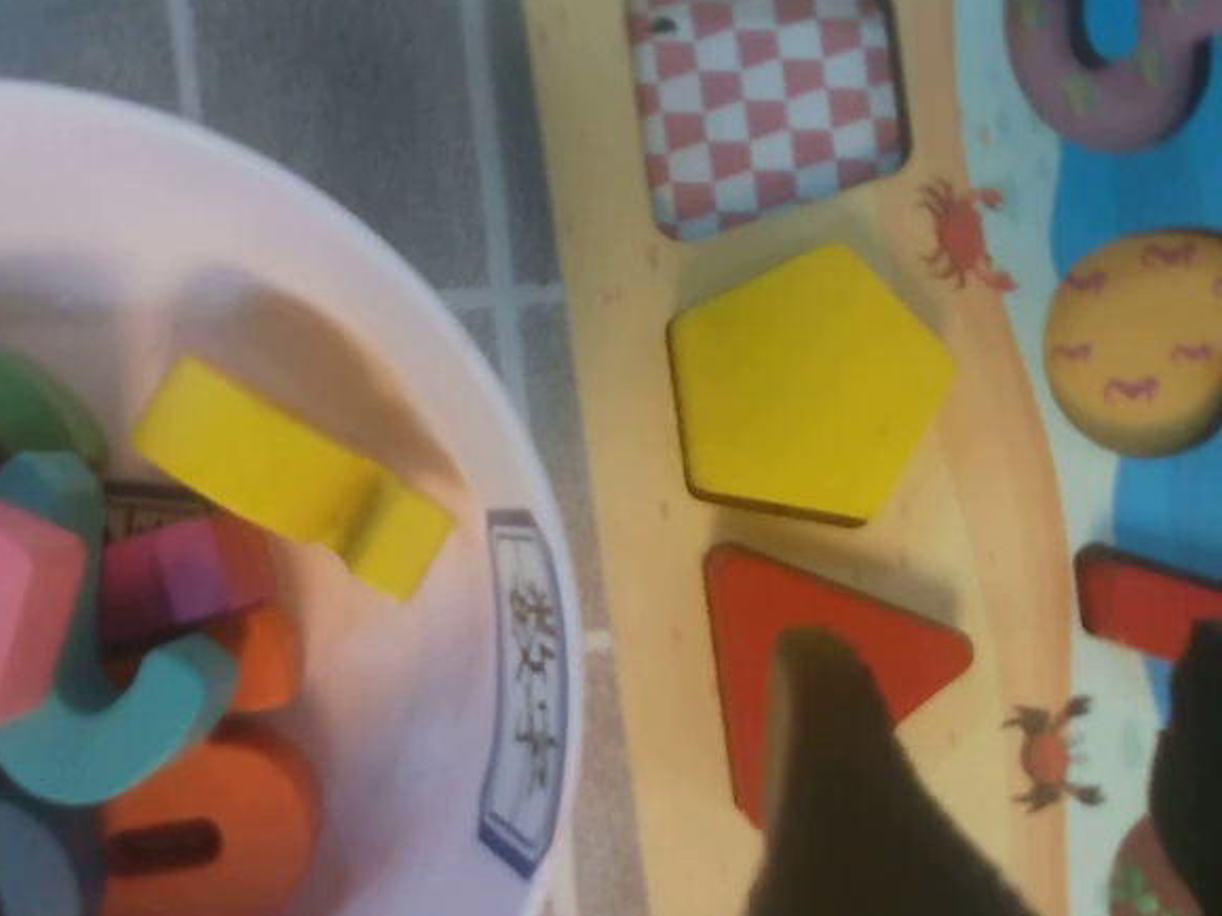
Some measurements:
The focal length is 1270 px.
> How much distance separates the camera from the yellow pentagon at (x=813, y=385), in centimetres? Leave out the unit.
16.5
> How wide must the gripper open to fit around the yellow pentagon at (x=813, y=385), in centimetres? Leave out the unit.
3.6
